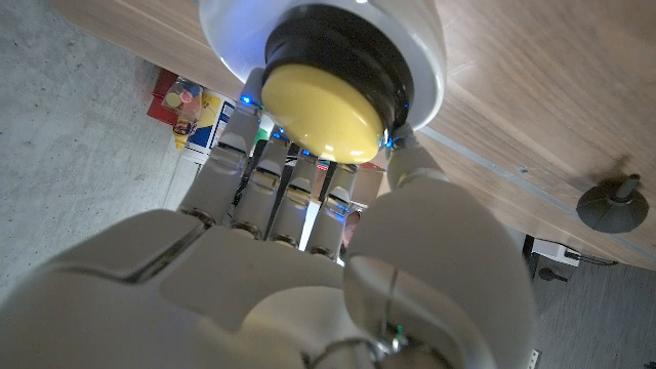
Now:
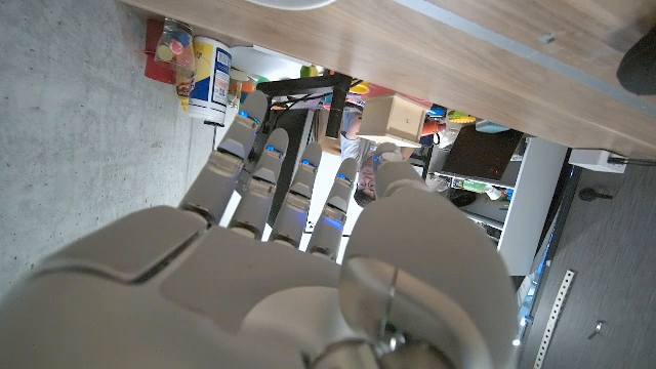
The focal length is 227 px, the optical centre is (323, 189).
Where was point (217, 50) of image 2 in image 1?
[224, 104]
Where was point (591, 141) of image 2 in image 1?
[551, 236]
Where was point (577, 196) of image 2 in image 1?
[537, 275]
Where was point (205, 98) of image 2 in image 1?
[203, 145]
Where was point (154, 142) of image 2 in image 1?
[137, 175]
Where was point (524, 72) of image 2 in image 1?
[500, 183]
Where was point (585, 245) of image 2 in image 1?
[547, 324]
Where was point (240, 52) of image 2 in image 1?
hidden
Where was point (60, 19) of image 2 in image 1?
[80, 63]
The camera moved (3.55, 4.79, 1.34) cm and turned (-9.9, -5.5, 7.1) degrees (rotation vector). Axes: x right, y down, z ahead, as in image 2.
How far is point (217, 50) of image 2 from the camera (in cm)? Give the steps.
In image 1: (224, 104)
Lens distortion: small, but non-square pixels can throw off triangulation
Depth by eye: about 66.5 cm
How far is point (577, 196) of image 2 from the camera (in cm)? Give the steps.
In image 1: (537, 275)
Lens distortion: small, but non-square pixels can throw off triangulation
Depth by eye: about 170.8 cm
